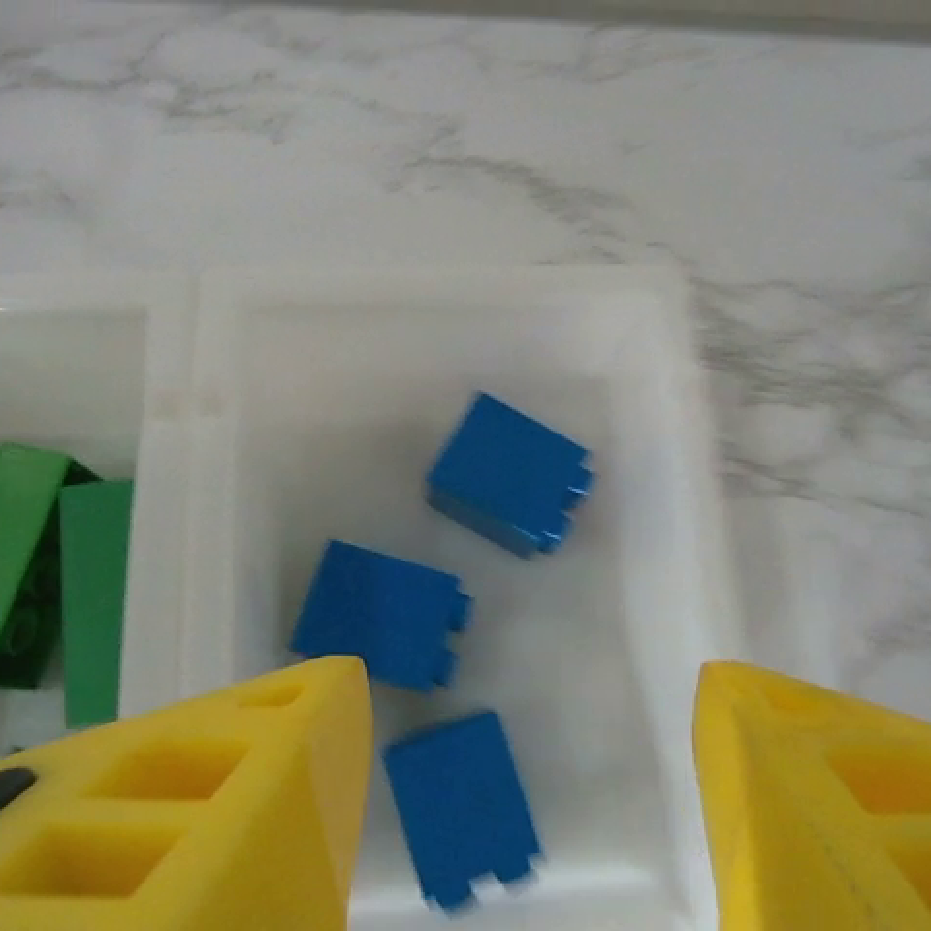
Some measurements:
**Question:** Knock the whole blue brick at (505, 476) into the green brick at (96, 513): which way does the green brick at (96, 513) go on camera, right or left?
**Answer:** Left.

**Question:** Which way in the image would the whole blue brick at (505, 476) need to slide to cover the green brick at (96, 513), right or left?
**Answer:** Left.

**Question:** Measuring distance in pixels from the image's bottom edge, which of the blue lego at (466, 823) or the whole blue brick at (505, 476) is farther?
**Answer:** The whole blue brick.

